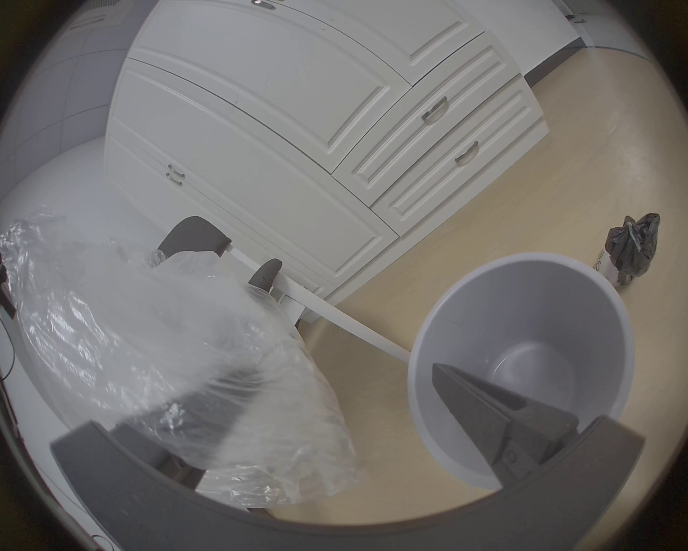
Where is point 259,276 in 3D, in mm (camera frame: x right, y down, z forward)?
(-127, 0, 262)

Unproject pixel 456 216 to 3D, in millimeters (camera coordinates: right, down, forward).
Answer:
(435, -229, 641)

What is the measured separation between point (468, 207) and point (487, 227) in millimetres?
160

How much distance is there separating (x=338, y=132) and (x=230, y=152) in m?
0.413

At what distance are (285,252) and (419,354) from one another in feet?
2.465

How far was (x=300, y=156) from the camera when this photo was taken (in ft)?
1.856

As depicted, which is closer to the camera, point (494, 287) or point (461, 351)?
point (494, 287)

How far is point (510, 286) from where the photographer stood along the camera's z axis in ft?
0.610

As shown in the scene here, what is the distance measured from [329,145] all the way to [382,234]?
0.387m

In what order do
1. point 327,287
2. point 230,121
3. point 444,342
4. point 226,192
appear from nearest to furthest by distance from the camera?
point 444,342 < point 230,121 < point 226,192 < point 327,287

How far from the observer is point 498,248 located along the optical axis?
0.421 m

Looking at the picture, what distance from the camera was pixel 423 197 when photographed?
0.627 metres

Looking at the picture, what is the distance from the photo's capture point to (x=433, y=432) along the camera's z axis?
140 mm

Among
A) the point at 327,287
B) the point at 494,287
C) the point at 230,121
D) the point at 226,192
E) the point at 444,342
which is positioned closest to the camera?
the point at 494,287

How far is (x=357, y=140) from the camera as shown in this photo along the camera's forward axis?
0.521m

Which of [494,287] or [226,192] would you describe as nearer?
[494,287]

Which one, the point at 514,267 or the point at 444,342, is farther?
the point at 444,342

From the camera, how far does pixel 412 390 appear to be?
184 mm

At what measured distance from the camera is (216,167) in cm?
58.8

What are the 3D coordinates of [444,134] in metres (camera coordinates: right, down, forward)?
(0.321, -0.455, 0.465)

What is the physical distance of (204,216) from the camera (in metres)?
0.730

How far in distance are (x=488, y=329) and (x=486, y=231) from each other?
1.304 ft

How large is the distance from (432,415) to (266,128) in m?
0.825
